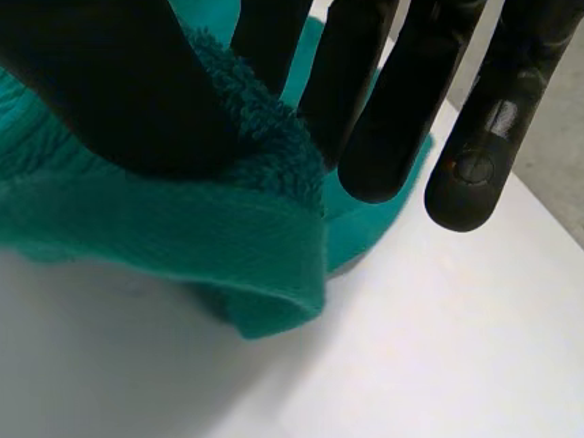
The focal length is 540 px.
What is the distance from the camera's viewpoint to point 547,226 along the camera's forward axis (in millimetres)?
573

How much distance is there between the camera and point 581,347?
382 millimetres

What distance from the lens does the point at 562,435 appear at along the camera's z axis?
275mm

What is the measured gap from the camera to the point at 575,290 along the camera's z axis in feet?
1.583

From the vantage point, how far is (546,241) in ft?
1.759

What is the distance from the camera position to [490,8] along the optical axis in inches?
22.91

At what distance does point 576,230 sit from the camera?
0.611 meters
